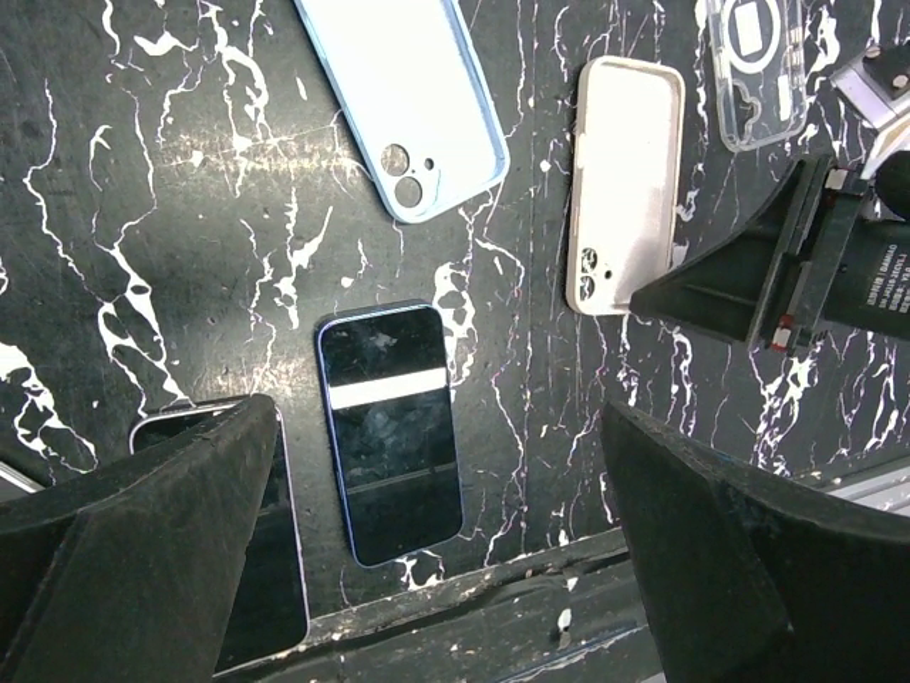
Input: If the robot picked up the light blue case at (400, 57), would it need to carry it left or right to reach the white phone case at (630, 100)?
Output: right
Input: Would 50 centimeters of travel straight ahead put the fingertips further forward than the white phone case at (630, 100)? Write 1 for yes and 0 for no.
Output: 1
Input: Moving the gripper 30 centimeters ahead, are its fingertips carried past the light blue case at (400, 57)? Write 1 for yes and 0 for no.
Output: 1
